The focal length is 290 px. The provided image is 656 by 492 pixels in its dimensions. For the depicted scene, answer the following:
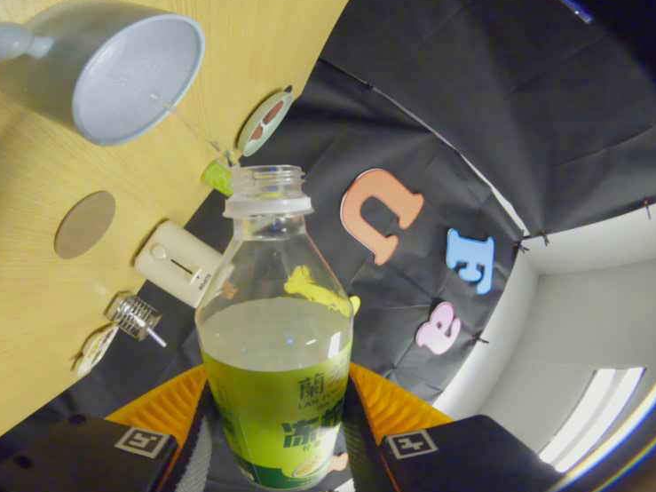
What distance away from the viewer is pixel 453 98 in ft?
2.704

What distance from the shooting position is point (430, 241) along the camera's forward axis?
1.094 meters

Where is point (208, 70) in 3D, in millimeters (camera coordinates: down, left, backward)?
(-309, 167, -325)

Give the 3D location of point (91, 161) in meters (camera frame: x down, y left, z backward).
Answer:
(-0.116, 0.266, -0.230)

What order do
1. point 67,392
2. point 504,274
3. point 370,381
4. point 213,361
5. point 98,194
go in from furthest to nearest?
point 504,274
point 67,392
point 98,194
point 370,381
point 213,361

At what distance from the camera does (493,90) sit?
2.290ft

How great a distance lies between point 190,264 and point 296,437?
0.484 m

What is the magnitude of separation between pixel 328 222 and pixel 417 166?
1.493 ft

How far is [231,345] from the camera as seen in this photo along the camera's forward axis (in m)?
0.089

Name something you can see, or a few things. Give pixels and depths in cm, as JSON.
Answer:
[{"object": "small cream box", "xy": [178, 264], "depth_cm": 49.5}, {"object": "round brown coaster", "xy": [85, 225], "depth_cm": 28.6}, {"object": "green label", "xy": [258, 411], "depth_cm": 8.8}]

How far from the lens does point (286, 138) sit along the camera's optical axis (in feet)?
2.837

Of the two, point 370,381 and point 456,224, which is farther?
point 456,224

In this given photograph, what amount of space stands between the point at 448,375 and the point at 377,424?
1394 mm

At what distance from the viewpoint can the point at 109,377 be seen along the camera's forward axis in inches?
25.27

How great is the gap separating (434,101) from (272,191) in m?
1.067

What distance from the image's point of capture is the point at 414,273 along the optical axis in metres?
1.070

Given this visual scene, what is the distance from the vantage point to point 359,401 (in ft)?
0.329

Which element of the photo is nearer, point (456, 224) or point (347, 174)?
point (347, 174)
